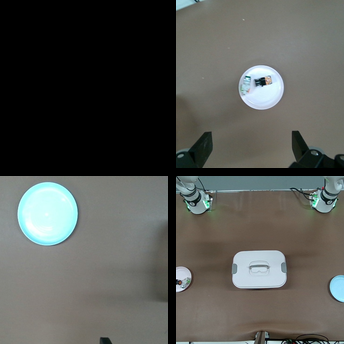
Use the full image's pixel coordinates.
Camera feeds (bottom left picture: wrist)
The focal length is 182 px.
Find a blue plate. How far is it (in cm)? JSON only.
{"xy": [47, 213], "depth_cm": 56.1}
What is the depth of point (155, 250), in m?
0.56
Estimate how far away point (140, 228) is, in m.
0.55
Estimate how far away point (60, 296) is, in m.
0.61
